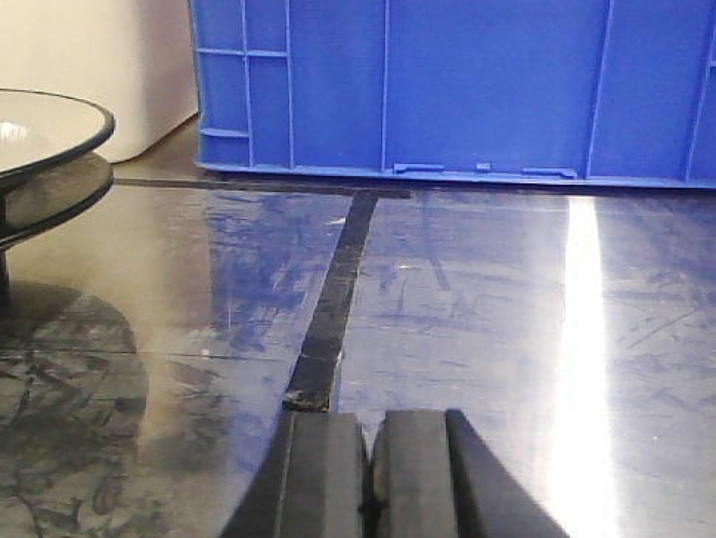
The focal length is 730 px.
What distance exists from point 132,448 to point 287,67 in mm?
317

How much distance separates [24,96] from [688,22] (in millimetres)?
402

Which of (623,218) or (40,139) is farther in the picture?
(623,218)

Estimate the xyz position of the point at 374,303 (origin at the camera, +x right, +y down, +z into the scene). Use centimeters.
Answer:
(0.8, 1.7, 34.9)

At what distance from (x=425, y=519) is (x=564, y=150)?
0.450 meters

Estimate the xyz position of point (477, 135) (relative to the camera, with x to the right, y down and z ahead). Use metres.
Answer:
(0.083, -0.093, 0.505)

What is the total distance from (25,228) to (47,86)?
27.0 cm

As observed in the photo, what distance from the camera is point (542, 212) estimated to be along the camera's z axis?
46.5 cm

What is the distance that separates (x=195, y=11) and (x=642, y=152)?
0.316 metres

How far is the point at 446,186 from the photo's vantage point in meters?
0.507

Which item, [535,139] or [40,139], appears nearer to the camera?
[40,139]

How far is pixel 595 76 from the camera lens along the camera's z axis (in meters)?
0.481

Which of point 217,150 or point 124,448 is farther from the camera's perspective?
point 217,150

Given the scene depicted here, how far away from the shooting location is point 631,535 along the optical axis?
0.217 metres

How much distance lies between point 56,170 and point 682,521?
279 mm

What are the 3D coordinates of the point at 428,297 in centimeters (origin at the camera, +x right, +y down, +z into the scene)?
(3.5, 1.4, 35.6)

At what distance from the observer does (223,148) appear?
522 mm

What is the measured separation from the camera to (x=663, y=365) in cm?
30.1

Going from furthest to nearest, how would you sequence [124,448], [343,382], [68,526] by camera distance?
1. [343,382]
2. [124,448]
3. [68,526]

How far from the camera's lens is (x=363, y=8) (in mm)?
479

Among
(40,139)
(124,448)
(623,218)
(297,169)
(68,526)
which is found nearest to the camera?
(68,526)

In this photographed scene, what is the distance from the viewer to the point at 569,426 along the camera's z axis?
264 mm

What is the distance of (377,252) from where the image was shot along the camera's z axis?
1.332 feet
